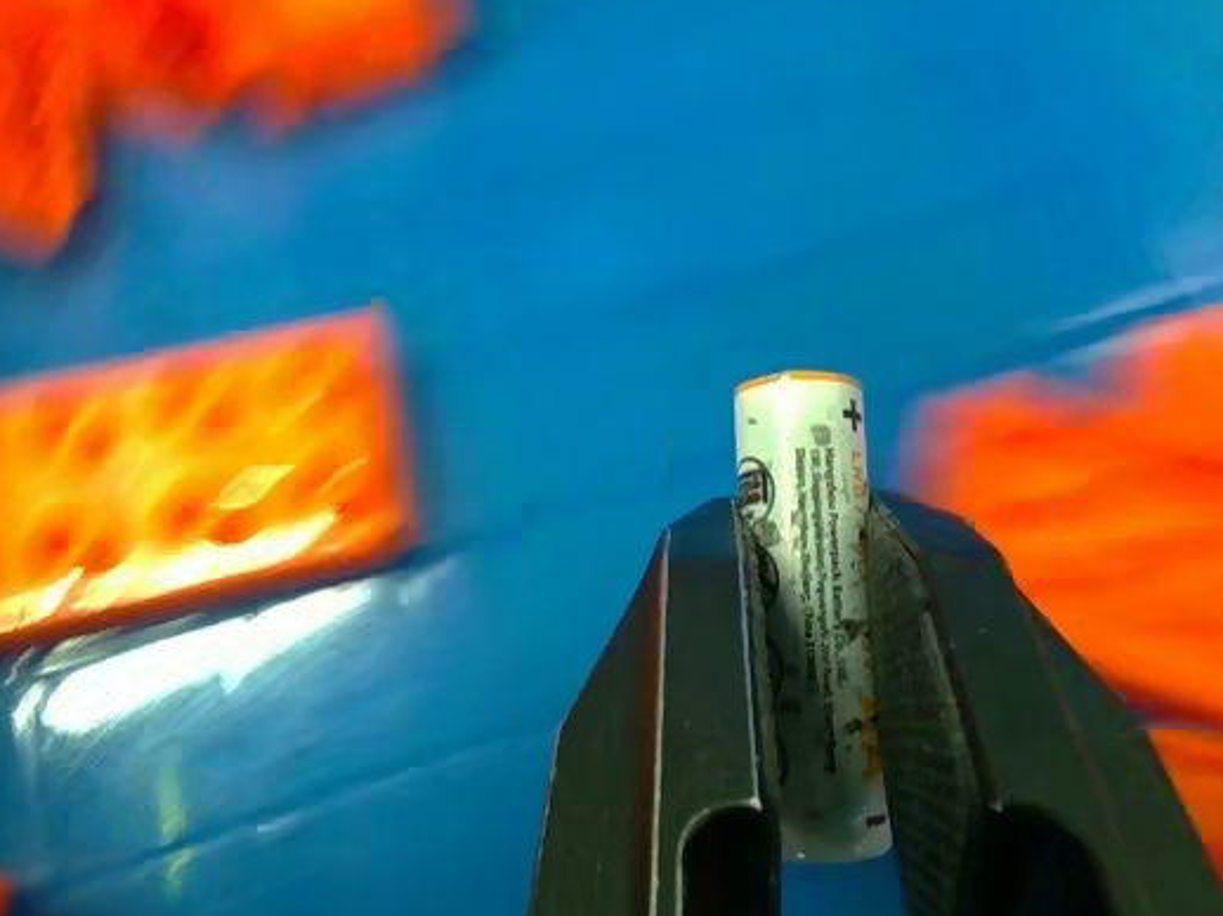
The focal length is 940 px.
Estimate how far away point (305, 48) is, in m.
0.14
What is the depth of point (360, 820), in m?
0.11
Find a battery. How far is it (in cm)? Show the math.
Pixel: (806, 581)
Opposite edges: (796, 370), (829, 858)
Span in the image = sqrt((829 - 796)**2 + (858 - 370)**2) = 489 px
Actual span ~ 4.8 cm
Distance from the camera = focal length * actual span / span in the image = 940 * 4.8 / 489 = 9.2 cm
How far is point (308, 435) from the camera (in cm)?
11.8
